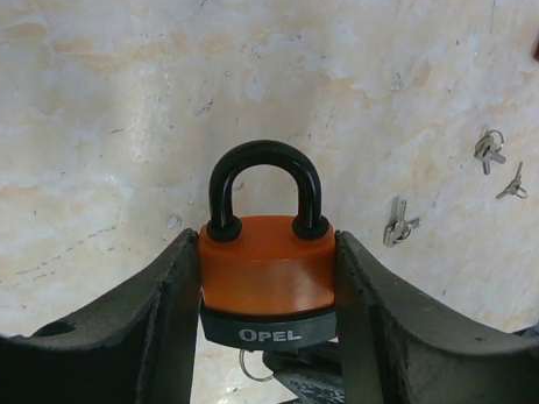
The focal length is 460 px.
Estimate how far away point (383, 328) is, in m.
0.081
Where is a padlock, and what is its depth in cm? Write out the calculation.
Position in the image: (267, 267)
Opposite edges: (198, 246), (334, 244)
Size in the image = √((334 - 198)² + (246 - 244)²) = 136 px
Actual size ≈ 4.0 cm
Distance from the camera = focal length · actual size / size in the image = 460 · 4.0 / 136 = 13.5 cm
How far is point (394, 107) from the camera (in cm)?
31.2
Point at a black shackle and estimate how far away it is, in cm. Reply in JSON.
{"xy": [259, 153], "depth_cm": 12.1}
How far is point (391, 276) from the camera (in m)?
0.103
